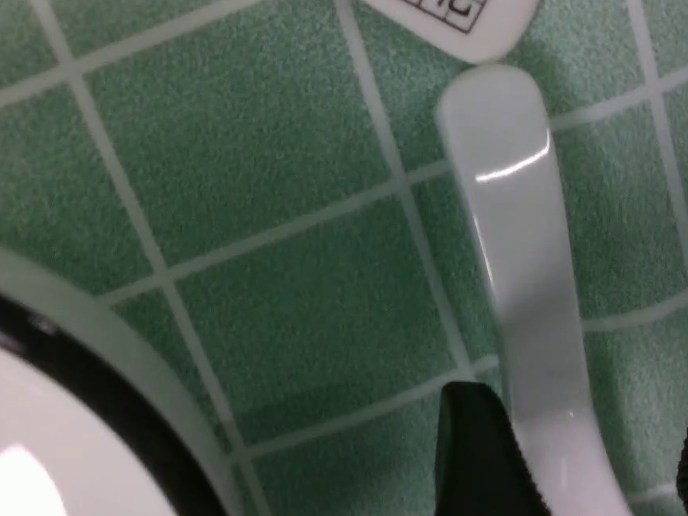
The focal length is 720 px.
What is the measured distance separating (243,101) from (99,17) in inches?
0.98

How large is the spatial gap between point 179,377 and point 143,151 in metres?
0.040

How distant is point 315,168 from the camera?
120 mm

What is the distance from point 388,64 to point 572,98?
31mm

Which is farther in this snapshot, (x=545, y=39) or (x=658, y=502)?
(x=658, y=502)

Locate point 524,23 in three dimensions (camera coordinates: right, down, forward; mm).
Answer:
(27, -36, 111)

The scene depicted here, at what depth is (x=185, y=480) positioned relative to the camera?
0.079m

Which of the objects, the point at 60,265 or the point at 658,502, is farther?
the point at 658,502

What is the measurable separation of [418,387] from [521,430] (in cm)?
2.0

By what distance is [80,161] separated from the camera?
0.115m

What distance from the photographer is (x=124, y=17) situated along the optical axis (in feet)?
0.361

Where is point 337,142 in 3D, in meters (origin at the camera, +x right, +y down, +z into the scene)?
(-0.001, -0.019, 0.119)

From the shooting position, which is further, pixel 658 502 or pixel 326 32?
pixel 658 502

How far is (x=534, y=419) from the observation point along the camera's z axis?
13.3 centimetres

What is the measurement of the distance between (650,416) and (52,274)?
111 millimetres

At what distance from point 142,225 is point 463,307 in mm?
58

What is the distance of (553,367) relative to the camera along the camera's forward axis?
0.437ft

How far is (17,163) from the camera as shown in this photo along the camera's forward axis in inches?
4.48

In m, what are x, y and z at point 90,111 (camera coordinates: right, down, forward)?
(-0.040, -0.023, 0.113)

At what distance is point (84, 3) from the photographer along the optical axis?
10.9cm

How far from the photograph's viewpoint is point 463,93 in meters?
0.114
